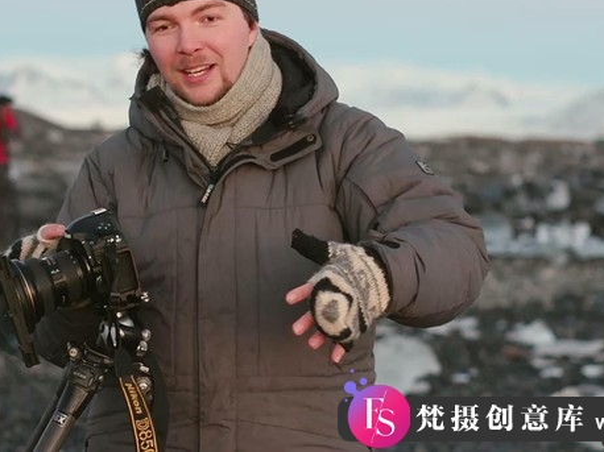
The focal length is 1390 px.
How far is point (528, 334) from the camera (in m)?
10.000
